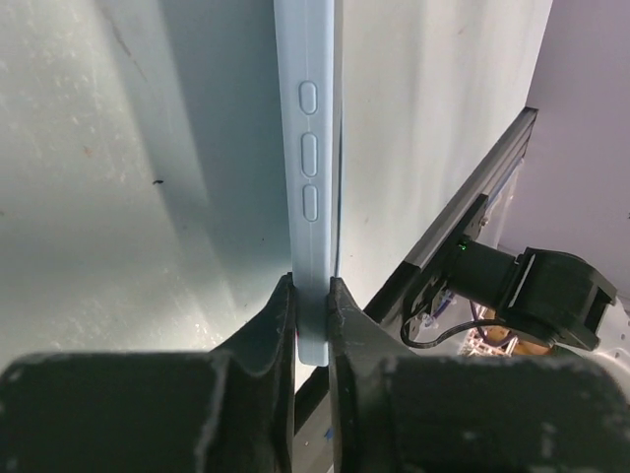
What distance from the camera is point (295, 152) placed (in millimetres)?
96

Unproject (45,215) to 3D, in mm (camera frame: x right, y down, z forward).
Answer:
(-68, -6, 95)

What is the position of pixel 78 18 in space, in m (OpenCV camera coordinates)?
(-0.054, -0.050, 0.086)

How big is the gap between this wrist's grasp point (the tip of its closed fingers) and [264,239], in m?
0.03

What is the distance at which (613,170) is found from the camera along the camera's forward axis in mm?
571

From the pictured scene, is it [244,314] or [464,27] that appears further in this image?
[464,27]

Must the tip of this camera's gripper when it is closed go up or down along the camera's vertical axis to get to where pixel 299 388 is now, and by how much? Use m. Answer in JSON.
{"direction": "down", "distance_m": 0.089}

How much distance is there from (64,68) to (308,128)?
5.8cm

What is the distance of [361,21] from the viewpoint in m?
0.17

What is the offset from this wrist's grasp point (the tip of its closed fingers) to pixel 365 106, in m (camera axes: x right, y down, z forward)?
(0.026, -0.085, 0.046)

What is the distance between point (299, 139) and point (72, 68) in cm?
5.5

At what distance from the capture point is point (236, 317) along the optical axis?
0.17 m

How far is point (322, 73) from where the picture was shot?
0.09 metres

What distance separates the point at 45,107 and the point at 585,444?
112 millimetres

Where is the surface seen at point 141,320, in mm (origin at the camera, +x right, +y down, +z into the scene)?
(-60, 28, 131)

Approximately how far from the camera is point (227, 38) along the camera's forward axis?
11.9 cm

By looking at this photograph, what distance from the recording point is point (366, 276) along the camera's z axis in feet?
0.91

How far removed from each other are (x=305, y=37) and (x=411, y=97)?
0.551ft

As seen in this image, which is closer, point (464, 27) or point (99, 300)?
point (99, 300)

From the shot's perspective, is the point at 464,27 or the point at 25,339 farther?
the point at 464,27

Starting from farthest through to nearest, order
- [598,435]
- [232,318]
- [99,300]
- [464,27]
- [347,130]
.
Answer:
[464,27] → [347,130] → [232,318] → [99,300] → [598,435]

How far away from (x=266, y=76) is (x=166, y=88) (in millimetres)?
40

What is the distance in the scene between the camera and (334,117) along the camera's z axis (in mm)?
92

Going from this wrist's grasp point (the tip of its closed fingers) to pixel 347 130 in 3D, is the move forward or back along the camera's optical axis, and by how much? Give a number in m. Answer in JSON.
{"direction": "forward", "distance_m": 0.041}

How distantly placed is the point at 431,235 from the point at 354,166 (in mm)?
205

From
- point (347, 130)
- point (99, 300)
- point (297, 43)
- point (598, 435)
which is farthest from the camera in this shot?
point (347, 130)

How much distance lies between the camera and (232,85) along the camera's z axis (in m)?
0.13
